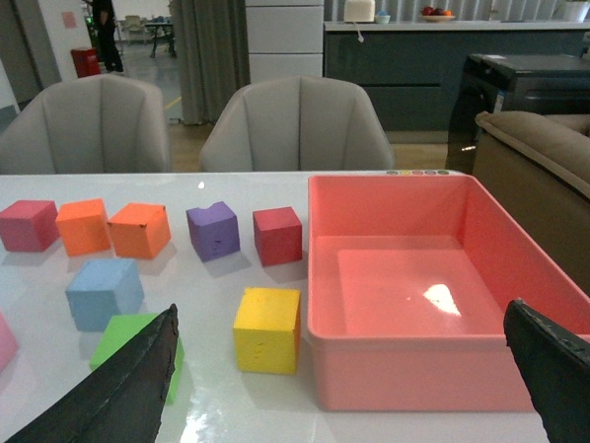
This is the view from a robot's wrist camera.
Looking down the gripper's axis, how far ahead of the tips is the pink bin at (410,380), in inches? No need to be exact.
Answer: 6
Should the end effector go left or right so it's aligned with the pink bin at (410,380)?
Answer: right
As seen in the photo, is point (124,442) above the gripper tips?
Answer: no
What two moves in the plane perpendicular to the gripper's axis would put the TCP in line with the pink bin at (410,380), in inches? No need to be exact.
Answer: 4 to the right, 8 down
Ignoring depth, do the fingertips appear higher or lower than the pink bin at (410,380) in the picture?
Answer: higher
